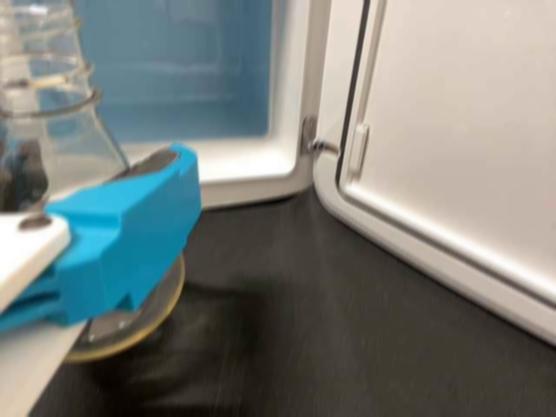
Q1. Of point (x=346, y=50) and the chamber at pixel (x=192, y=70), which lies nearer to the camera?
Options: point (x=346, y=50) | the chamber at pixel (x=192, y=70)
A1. point (x=346, y=50)

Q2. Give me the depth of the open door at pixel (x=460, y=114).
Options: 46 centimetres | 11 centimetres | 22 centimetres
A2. 22 centimetres

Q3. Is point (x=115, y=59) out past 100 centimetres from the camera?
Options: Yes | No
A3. No

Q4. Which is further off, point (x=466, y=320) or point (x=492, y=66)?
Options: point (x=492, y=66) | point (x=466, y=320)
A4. point (x=466, y=320)

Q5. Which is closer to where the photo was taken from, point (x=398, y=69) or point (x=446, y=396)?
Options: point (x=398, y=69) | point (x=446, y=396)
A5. point (x=446, y=396)

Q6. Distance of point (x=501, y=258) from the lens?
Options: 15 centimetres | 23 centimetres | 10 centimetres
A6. 23 centimetres

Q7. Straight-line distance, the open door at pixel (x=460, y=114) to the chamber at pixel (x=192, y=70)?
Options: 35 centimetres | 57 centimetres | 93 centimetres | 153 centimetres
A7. 35 centimetres

